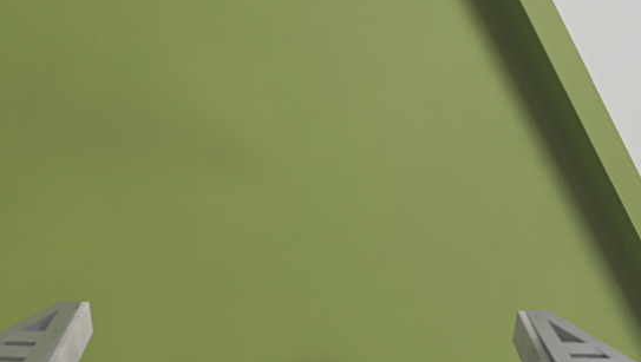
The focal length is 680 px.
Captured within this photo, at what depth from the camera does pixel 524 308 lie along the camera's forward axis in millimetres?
169

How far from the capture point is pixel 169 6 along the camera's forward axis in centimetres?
15.5

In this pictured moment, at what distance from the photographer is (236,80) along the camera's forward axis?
0.517 ft

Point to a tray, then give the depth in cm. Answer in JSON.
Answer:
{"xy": [229, 172], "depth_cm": 15.8}

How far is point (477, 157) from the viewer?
0.544 feet

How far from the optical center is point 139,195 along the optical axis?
0.156 metres

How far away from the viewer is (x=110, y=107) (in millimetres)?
154

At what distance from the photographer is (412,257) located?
0.165 meters

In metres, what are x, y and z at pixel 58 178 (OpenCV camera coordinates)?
(-0.060, -0.001, 0.153)

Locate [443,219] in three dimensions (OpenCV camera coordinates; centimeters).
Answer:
(2.9, 0.9, 16.6)

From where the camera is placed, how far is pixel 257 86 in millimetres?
158

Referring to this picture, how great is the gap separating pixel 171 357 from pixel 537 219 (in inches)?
3.70

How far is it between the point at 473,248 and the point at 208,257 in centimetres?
6.4
